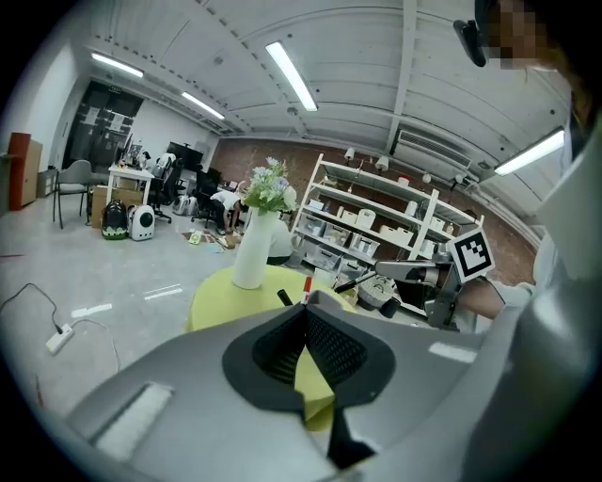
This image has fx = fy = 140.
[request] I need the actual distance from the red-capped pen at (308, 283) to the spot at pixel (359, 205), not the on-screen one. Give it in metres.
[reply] approx 2.507m
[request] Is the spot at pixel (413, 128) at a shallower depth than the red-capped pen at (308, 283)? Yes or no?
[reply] No
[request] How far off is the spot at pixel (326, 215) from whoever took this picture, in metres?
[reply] Roughly 2.361m from the viewpoint.
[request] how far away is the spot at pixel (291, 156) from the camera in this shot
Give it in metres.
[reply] Maybe 3.214m.
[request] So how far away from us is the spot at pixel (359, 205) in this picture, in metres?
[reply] Approximately 2.490m.
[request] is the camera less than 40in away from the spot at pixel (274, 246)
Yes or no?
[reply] No
